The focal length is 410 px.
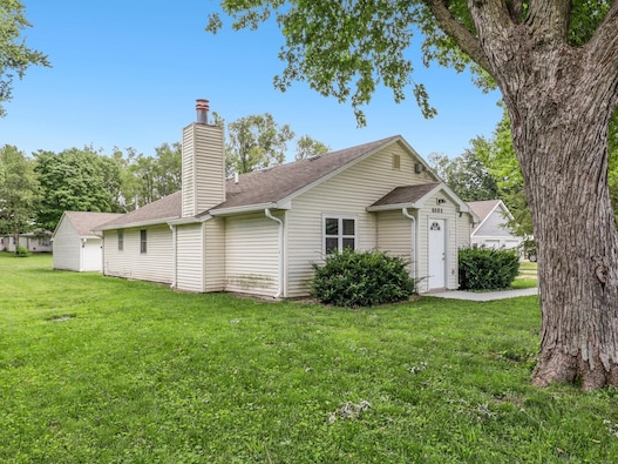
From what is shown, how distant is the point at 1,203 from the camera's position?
40464mm

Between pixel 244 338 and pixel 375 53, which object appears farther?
pixel 375 53

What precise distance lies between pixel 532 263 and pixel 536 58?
27.0 meters

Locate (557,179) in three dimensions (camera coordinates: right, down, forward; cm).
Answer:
(227, -48, 365)

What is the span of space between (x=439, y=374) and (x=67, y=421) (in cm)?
337

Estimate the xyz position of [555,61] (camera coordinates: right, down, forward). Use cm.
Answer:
(225, -156, 366)

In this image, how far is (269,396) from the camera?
3.76m

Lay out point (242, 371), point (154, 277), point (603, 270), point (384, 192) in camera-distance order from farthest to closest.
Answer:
point (154, 277) → point (384, 192) → point (242, 371) → point (603, 270)

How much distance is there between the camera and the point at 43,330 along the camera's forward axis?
6.88 m

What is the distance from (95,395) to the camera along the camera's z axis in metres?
3.97

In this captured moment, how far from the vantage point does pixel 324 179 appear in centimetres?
1058

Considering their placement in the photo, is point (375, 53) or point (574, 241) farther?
point (375, 53)

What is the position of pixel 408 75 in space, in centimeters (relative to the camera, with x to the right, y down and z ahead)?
(202, -315, 824)

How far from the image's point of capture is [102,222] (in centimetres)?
2379

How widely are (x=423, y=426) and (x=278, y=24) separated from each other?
743cm

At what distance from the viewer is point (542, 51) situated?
3730mm

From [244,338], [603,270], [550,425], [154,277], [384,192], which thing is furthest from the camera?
[154,277]

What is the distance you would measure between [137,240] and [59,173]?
30.7m

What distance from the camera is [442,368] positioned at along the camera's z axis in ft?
14.5

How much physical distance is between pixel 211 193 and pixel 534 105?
1026 centimetres

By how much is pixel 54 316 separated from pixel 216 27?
20.5 ft

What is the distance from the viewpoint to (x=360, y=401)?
3603mm

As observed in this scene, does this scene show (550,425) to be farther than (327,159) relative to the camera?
No
